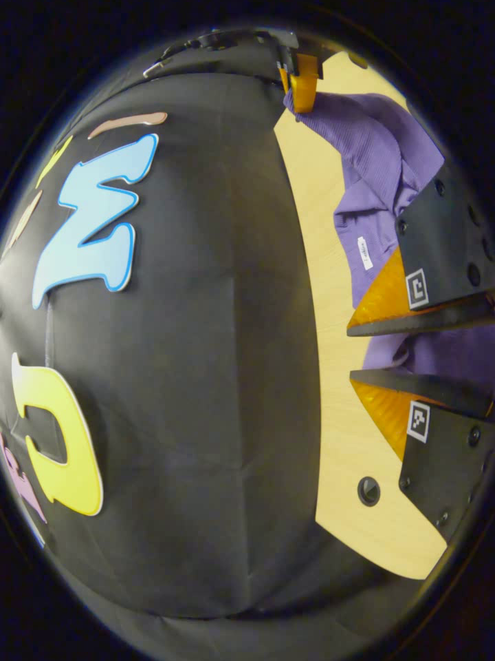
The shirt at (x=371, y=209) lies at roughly 265 mm from the camera.
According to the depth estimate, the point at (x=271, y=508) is 343 mm from the camera.
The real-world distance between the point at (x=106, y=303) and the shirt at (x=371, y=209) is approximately 517 mm.
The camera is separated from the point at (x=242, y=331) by 369 mm.
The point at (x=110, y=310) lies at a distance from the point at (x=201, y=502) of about 388 mm.
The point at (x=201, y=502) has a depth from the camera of 304 mm.
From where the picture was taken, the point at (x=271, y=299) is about 401 mm away.
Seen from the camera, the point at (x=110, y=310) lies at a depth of 300 mm.
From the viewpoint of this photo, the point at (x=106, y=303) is 298 mm away.
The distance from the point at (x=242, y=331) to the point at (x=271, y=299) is 90 mm.
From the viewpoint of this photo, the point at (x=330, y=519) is 303 mm away.
